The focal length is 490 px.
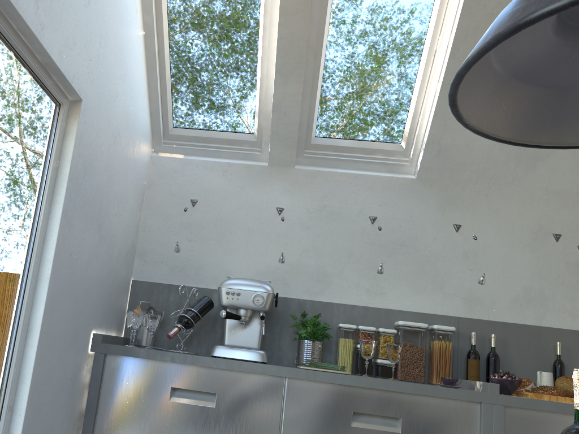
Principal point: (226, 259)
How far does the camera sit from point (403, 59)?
3005 mm

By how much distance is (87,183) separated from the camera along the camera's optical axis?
2.40m

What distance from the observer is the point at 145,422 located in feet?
8.40

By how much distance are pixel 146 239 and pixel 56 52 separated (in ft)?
5.01

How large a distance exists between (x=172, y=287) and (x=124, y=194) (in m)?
0.69

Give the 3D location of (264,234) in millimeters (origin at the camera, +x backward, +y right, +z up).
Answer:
(-3264, 239, 161)

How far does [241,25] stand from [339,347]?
2.04 meters

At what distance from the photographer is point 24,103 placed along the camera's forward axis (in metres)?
1.91

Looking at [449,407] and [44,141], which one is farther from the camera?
[449,407]

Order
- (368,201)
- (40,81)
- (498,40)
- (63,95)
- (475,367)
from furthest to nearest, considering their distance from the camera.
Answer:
(368,201) > (475,367) > (63,95) > (40,81) > (498,40)

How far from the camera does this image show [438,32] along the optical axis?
2866 mm

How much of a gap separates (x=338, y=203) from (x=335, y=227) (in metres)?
0.17

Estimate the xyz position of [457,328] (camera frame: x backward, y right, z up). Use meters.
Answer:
(-3.04, 1.41, -0.42)

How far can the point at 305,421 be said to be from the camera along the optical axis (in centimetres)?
250

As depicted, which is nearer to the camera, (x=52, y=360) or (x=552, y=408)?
(x=52, y=360)

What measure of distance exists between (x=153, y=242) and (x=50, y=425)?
4.65 ft

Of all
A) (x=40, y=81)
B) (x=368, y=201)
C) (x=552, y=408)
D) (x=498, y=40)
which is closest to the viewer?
(x=498, y=40)

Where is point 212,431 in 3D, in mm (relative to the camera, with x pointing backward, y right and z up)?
(-2525, -91, -880)

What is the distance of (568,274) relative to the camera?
10.0 feet

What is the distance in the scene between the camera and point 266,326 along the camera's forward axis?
3137mm

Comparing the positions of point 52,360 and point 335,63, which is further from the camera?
point 335,63

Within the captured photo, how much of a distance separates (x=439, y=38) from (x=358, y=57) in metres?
0.46

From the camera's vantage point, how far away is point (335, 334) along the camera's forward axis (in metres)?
3.09
